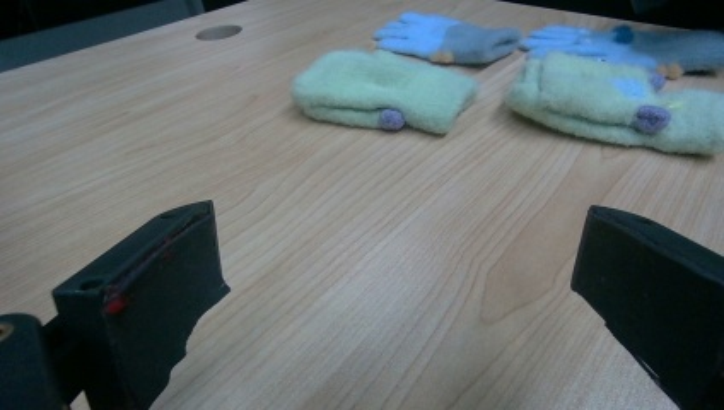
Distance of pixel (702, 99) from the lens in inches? 7.9
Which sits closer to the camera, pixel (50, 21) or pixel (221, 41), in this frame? pixel (221, 41)
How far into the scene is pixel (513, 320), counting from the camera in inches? 5.3
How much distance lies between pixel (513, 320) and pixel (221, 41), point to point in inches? 15.0
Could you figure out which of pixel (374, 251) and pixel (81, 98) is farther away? pixel (81, 98)
